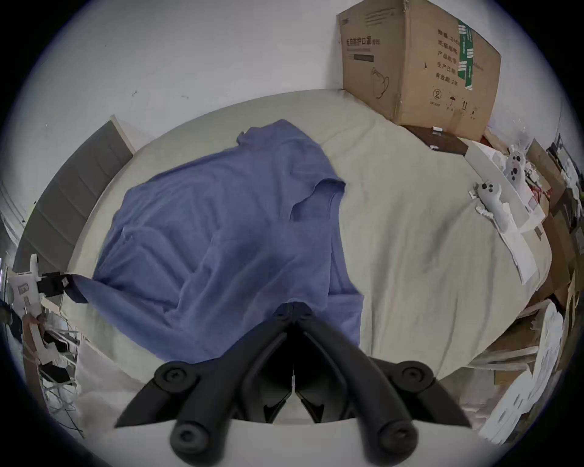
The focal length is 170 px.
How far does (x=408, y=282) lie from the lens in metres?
0.174

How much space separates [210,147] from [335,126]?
0.374 meters

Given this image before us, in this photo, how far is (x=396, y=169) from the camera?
0.940ft

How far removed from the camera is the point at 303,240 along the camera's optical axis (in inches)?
8.77

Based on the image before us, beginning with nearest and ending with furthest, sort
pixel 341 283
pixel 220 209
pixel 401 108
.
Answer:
1. pixel 341 283
2. pixel 220 209
3. pixel 401 108

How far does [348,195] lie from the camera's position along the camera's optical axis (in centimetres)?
26.3

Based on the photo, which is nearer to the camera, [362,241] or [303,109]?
[362,241]

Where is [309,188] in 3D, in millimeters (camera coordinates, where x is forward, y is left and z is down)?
(276, -29, -74)

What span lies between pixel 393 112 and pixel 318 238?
1.747ft

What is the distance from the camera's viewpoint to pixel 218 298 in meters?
0.189

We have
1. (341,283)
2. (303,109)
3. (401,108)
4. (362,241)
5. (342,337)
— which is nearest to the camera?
(342,337)

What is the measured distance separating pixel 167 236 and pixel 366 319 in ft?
1.120

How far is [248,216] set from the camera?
260 mm

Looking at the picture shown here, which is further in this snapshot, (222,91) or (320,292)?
(222,91)

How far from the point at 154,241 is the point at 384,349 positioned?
403 millimetres

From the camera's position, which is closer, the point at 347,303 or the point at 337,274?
the point at 347,303

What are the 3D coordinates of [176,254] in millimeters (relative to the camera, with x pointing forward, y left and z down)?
(240, 187, 33)

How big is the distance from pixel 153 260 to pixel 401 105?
74.3cm

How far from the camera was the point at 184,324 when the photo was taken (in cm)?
17.2

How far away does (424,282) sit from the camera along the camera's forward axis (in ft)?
0.558

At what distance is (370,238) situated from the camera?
216mm

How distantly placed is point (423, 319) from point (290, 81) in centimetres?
111.9

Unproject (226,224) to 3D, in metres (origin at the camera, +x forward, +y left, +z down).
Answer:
(0.256, 0.101, -0.015)
